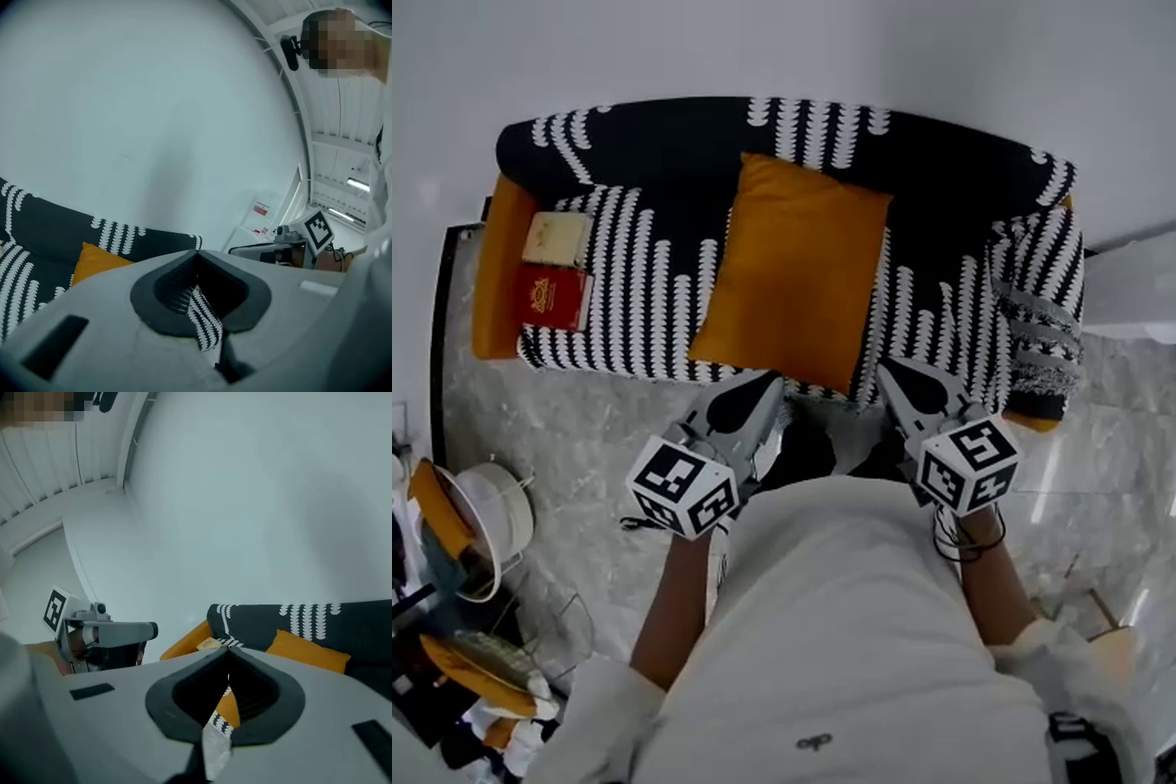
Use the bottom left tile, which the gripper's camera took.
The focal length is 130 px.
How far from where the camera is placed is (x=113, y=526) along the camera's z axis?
147.7 cm

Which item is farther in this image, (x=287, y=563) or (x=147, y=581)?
(x=147, y=581)

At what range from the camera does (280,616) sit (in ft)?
1.964

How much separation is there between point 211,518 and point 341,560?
0.718 m

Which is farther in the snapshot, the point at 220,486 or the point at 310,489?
the point at 220,486

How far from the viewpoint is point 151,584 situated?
155.8 cm

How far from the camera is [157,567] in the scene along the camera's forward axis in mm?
1603

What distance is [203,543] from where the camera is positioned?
2.928 feet

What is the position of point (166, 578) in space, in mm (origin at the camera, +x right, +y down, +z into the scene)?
(-364, -108, 1615)

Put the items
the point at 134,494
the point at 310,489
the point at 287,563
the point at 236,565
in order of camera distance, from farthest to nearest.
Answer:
the point at 134,494, the point at 236,565, the point at 287,563, the point at 310,489

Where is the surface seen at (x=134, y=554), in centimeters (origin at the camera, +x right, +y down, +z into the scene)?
(-75.2, -39.7, 153.5)

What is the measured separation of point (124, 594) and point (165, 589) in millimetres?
465

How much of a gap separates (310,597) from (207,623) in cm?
91.9

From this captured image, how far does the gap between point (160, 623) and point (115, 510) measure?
5.065 ft

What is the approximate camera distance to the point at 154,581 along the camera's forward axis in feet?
5.169

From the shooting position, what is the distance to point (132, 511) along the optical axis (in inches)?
61.89

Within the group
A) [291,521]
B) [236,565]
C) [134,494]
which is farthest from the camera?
[134,494]

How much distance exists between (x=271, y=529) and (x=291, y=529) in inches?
3.73

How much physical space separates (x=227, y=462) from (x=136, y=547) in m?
1.378

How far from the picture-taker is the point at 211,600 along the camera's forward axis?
1.139m

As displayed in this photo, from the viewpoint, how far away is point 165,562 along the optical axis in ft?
4.955

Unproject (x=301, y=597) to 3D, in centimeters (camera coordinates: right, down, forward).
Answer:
(50.5, 5.2, 50.5)

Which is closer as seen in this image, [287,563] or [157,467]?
[287,563]
